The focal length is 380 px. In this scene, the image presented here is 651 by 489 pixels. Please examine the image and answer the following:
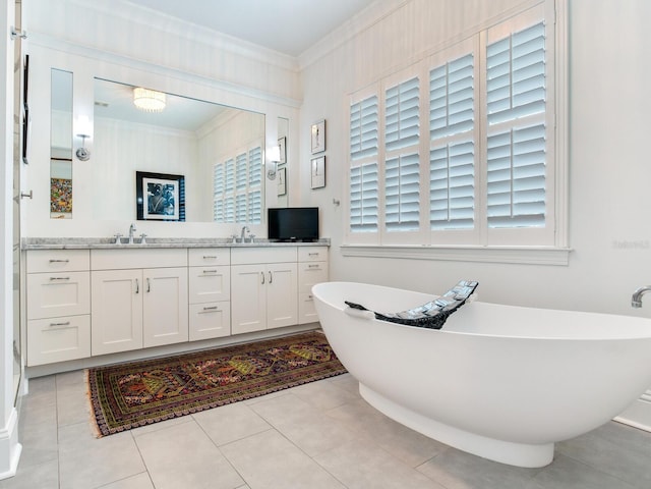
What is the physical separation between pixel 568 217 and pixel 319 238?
244cm

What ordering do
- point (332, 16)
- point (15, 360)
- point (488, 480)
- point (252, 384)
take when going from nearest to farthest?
point (488, 480), point (15, 360), point (252, 384), point (332, 16)

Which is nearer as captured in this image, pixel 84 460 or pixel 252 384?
pixel 84 460

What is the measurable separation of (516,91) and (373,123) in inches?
52.1

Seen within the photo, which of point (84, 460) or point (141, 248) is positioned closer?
point (84, 460)

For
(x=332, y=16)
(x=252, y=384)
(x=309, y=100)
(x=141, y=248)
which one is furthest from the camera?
(x=309, y=100)

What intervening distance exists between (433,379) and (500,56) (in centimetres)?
207

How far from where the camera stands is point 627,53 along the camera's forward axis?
1889 mm

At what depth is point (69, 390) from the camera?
93.6 inches

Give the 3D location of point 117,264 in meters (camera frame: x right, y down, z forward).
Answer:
(-1.57, 0.15, 2.83)

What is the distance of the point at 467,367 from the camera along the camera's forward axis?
55.5 inches

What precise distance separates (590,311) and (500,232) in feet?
2.13

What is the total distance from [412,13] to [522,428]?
3.05 meters

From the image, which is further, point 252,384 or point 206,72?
point 206,72

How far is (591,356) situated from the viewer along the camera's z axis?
1223 mm

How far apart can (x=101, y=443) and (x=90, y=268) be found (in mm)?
1397

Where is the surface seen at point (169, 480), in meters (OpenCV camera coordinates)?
(-0.61, 0.92, 1.47)

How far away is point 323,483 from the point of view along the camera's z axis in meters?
1.45

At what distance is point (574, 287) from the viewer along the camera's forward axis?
2086mm

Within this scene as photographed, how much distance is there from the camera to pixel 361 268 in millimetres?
3566

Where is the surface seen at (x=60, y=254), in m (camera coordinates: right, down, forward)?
(-1.84, 0.07, 2.62)

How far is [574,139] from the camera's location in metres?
2.08

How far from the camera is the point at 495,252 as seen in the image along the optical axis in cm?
243
